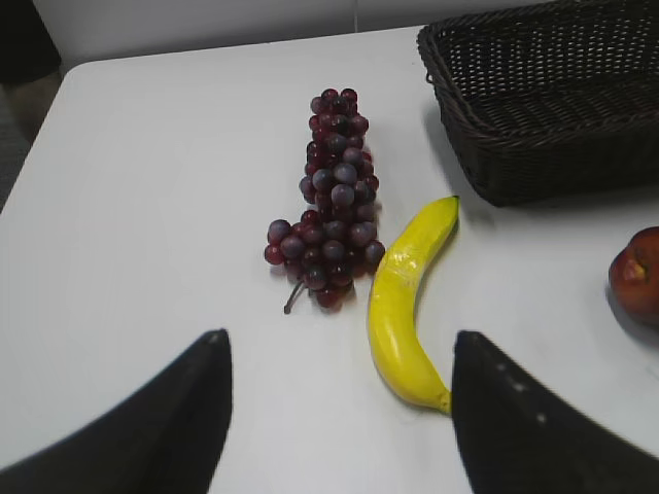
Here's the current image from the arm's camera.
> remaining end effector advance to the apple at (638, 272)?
Approximately 19cm.
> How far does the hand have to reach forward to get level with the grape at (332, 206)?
Approximately 27cm.
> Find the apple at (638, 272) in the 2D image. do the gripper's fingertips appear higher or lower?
Lower.
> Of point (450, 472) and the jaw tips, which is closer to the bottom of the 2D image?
Point (450, 472).
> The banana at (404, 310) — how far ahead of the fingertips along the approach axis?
Approximately 20cm.
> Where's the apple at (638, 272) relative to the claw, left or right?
Right.
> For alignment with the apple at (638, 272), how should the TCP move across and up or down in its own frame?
19cm right; 6cm down.
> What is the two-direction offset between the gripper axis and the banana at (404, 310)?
4cm right; 10cm down.
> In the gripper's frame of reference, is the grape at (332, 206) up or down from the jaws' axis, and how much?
4cm down.
